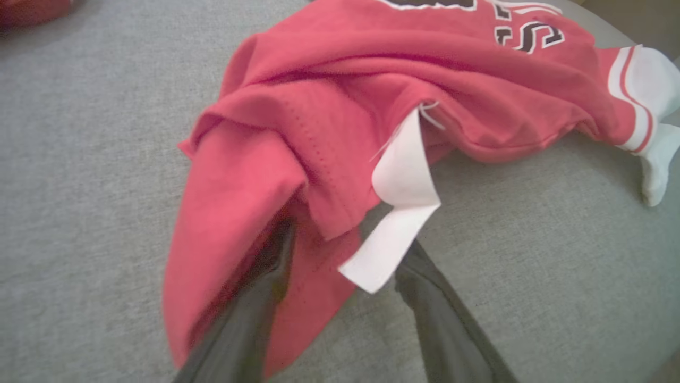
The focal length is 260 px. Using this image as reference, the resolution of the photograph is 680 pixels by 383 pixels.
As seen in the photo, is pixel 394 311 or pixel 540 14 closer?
pixel 394 311

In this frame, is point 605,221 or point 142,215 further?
point 605,221

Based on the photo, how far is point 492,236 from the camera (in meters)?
0.136

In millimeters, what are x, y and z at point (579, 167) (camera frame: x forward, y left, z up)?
(174, -167, 24)

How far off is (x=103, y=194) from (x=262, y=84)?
8.2cm

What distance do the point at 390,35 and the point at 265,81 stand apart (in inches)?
1.99

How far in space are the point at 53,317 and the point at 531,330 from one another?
200mm

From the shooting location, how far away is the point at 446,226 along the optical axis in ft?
0.431

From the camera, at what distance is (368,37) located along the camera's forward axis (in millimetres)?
95

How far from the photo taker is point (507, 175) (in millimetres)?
154

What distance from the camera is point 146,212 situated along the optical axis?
105mm

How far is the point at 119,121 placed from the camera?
0.121 meters

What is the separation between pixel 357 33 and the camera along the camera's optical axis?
0.095 meters

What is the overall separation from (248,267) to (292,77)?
6.7 cm

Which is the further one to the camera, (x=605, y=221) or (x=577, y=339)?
(x=605, y=221)

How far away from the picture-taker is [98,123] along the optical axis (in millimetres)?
118

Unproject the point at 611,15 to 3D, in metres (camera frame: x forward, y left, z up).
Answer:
(0.577, -0.660, 0.456)
